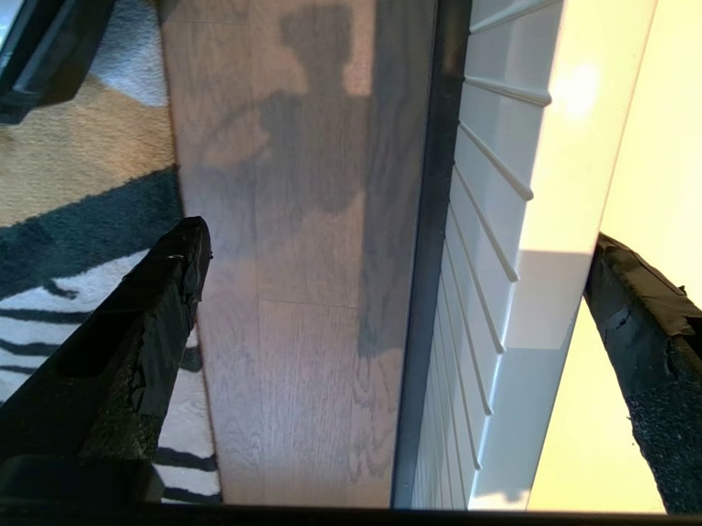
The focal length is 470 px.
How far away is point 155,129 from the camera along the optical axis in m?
0.529

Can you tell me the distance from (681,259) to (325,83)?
1.233 feet

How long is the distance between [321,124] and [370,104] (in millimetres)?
57

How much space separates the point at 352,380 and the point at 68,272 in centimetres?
40.0

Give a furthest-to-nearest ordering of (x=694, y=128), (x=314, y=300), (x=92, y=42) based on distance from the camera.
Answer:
(x=314, y=300) > (x=92, y=42) > (x=694, y=128)

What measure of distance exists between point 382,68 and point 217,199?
240mm

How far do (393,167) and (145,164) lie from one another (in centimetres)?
28.6

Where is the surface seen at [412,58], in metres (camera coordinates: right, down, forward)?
(0.062, -0.209, 0.480)

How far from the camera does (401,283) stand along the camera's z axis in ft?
1.890

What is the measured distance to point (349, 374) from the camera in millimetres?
639

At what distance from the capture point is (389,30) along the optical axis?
1.551ft

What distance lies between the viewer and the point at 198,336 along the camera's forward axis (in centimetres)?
62.9

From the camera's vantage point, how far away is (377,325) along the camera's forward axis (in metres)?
0.605

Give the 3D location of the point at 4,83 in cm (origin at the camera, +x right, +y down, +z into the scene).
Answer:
(-22.9, -11.8, 30.7)

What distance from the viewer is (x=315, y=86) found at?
50.0 cm

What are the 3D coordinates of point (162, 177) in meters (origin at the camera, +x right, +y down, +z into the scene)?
(-0.221, -0.100, 0.550)

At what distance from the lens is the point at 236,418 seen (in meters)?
0.687

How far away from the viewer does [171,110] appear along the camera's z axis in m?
0.524

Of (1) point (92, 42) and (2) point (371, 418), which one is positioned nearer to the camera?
(1) point (92, 42)

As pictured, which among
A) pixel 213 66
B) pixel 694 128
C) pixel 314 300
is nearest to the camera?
pixel 694 128

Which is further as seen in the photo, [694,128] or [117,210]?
[117,210]

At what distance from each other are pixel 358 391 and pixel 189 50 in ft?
1.529

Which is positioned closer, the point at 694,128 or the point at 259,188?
the point at 694,128
